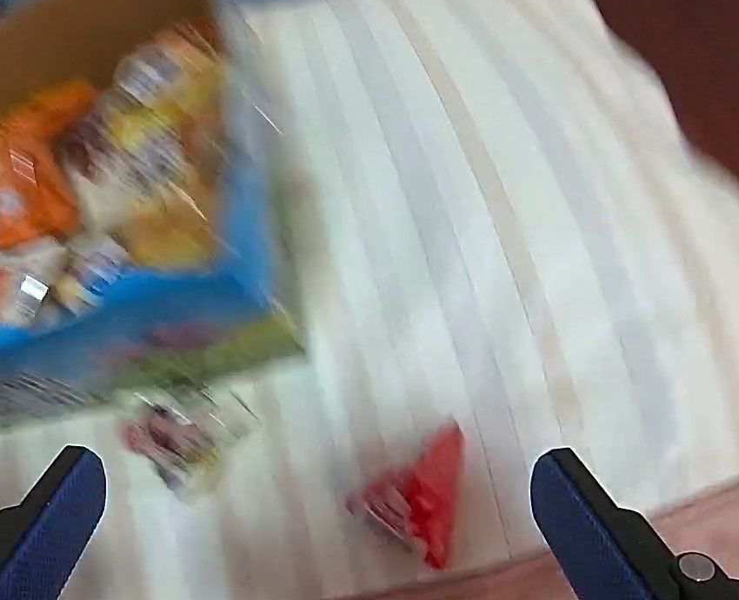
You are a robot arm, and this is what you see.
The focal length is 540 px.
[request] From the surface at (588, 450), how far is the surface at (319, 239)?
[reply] Roughly 7.3 inches in a straight line.
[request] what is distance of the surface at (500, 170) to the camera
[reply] 11.6 inches, roughly.
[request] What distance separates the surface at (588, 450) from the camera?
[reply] Estimated at 9.5 inches.
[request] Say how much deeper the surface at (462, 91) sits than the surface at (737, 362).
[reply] About 3.4 inches further away.
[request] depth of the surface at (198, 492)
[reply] Its depth is about 10.8 inches.
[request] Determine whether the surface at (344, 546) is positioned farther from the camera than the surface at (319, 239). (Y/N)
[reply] N
